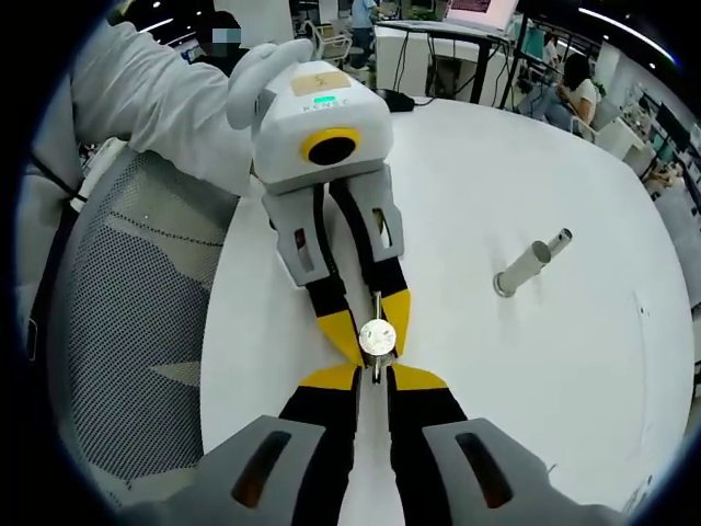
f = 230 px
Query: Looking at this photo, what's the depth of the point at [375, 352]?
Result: 10.7 centimeters
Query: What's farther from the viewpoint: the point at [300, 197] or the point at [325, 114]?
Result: The point at [300, 197]
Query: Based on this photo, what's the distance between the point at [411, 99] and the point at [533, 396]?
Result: 45.3 centimeters
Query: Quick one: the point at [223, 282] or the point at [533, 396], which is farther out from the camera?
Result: The point at [223, 282]
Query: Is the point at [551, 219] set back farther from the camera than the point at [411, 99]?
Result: No
